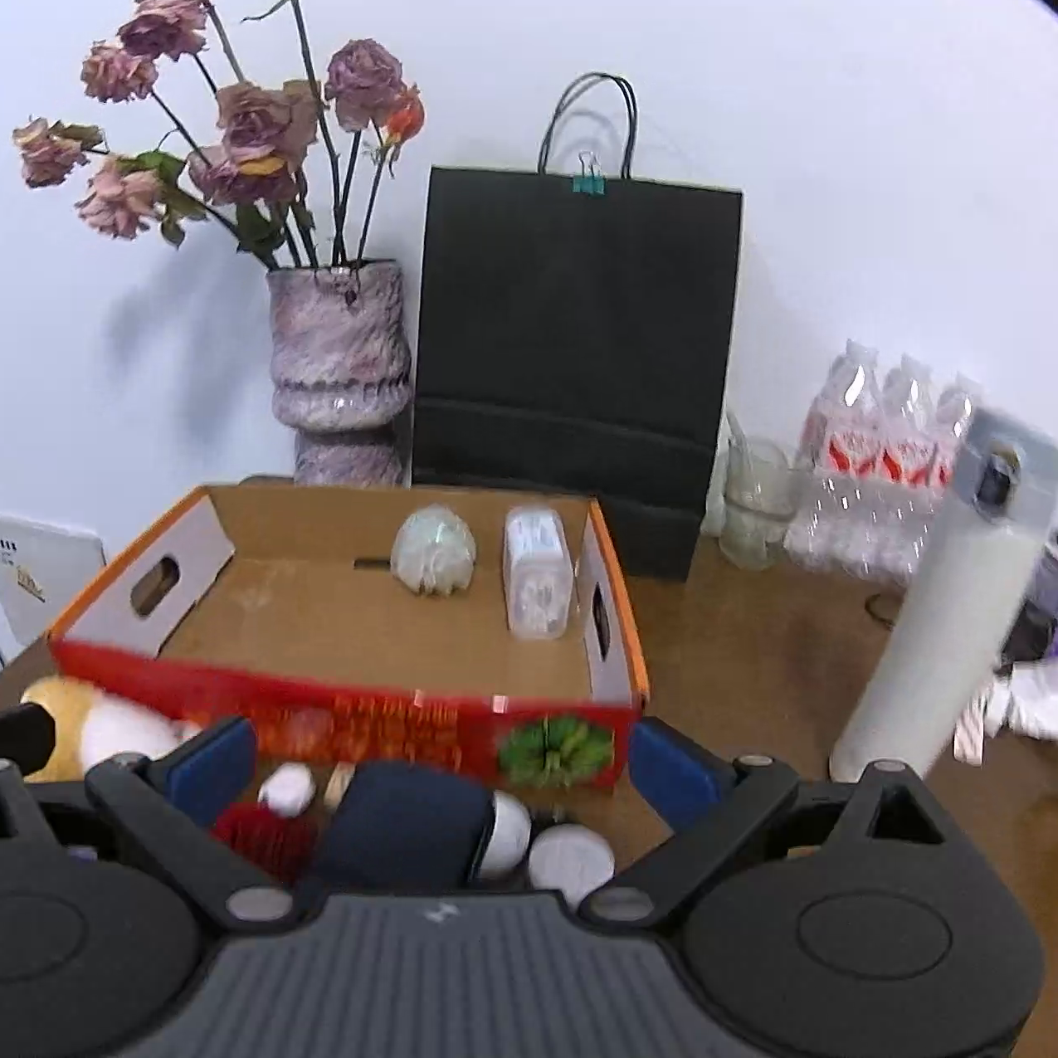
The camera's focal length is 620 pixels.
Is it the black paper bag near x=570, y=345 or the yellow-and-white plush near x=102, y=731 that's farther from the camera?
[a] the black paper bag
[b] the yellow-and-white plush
a
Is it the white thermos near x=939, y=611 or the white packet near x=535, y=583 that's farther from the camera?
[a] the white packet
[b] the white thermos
a
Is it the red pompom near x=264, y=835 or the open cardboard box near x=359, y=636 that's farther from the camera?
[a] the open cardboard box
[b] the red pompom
a
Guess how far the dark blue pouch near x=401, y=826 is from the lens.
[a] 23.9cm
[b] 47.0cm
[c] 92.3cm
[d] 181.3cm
a
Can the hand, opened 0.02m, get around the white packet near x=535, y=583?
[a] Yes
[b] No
b
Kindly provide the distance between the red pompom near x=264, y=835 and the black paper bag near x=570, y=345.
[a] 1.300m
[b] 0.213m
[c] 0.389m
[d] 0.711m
c
